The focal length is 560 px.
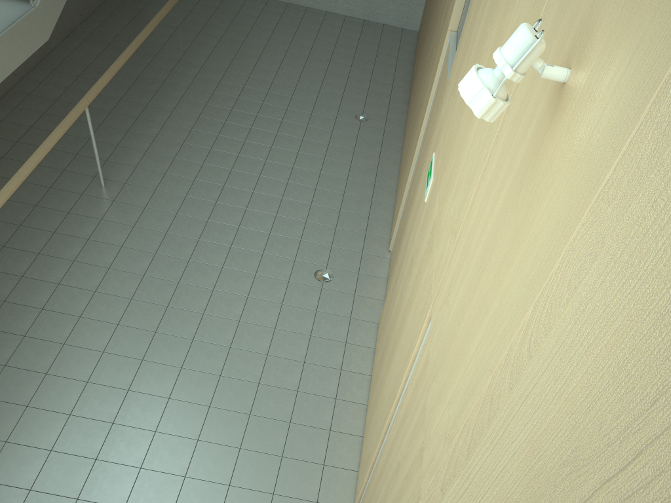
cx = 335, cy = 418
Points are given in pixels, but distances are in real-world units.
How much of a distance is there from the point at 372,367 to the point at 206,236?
87.6 inches

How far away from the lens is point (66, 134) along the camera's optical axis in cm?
621

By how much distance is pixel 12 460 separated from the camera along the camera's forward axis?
3.90 metres

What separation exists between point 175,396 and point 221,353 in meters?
0.57

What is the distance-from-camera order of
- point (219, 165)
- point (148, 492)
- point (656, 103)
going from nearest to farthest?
point (656, 103) < point (148, 492) < point (219, 165)

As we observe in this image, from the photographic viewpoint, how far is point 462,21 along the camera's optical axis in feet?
13.1

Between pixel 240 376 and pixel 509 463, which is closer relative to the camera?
pixel 509 463

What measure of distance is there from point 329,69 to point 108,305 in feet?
18.0

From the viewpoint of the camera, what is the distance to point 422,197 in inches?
142

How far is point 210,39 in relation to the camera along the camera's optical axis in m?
8.04

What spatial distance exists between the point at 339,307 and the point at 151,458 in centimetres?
225

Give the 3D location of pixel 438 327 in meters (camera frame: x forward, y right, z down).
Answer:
(2.14, 0.39, -0.35)

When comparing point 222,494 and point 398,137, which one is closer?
point 222,494

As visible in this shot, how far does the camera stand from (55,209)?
17.9ft

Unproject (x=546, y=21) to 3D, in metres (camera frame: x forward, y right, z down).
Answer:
(1.46, 0.55, -1.04)

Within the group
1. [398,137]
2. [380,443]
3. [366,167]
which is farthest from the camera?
[398,137]

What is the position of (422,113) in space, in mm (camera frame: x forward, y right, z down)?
(4926, 774, -2695)

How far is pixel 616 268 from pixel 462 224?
1.33 metres

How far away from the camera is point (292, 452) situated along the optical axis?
425cm

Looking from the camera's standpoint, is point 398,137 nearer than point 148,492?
No

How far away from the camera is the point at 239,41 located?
8.13 metres

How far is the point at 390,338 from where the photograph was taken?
12.6ft

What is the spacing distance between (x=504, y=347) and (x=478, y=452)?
25cm
